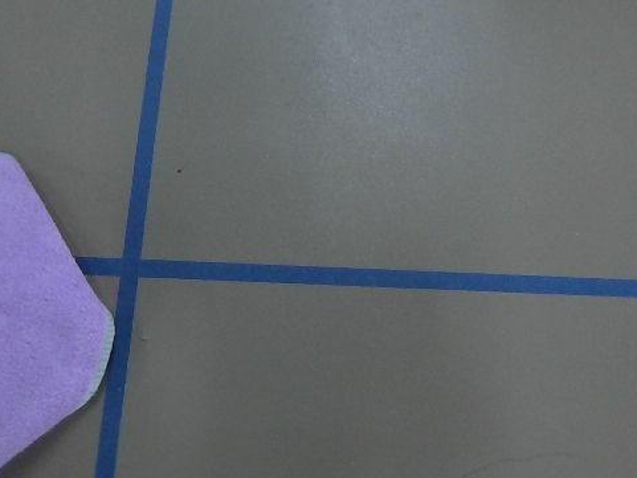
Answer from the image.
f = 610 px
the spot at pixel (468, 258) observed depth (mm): 340
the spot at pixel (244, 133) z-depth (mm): 357
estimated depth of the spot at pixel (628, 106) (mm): 361
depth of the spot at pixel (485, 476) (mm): 314
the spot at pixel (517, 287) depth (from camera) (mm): 336
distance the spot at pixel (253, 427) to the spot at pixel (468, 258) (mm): 147
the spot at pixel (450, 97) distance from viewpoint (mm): 362
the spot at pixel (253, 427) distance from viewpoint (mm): 320
